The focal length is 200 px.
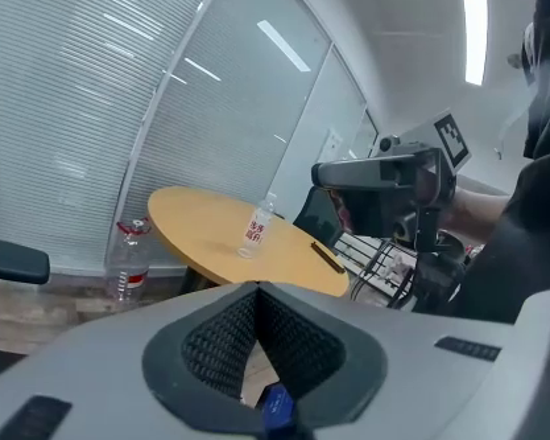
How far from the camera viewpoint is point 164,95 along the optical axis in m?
0.719

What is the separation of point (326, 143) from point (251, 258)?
1.336m

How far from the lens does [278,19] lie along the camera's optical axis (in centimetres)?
77.0

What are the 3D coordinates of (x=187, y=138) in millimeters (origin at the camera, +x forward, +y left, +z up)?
(914, 454, 418)

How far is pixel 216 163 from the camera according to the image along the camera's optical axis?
1.108 m

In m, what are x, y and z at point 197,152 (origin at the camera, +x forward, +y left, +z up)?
(0.993, 0.427, 0.362)

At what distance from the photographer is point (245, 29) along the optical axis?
0.725 m

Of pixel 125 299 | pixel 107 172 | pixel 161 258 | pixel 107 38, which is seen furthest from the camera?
pixel 161 258

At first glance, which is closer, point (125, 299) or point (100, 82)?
point (100, 82)

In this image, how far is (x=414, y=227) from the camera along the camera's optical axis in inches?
8.03

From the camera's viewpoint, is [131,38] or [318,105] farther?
[318,105]

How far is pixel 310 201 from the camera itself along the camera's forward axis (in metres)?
1.803

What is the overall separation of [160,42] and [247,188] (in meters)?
1.012

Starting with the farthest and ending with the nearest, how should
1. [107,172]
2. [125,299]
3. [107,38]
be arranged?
[125,299]
[107,172]
[107,38]

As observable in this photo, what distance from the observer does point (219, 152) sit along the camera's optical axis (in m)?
1.078

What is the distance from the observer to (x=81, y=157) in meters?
0.641

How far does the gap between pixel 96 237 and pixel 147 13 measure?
1.172m

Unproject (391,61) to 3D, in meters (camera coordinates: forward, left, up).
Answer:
(1.583, -1.314, 1.631)

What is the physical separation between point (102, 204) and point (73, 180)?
0.196 meters

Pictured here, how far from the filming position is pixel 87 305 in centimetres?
74.5

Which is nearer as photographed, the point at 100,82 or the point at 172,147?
the point at 100,82

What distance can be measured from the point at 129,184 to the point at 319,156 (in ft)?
4.800

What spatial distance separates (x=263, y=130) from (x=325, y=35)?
0.821 metres
